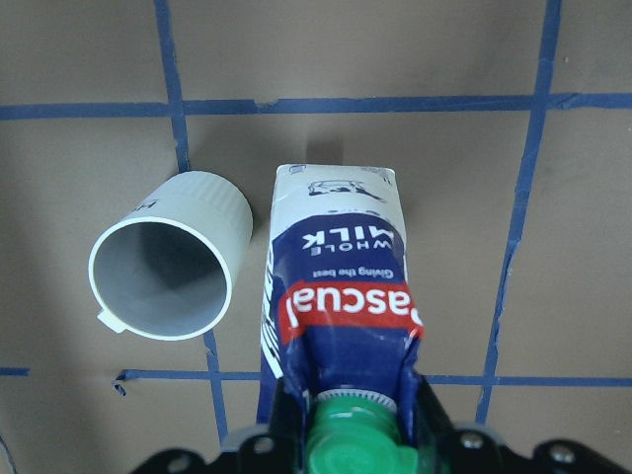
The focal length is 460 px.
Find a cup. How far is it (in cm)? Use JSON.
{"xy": [163, 267], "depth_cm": 34.0}
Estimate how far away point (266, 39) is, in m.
0.30
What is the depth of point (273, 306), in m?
0.17
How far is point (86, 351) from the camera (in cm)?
41.4
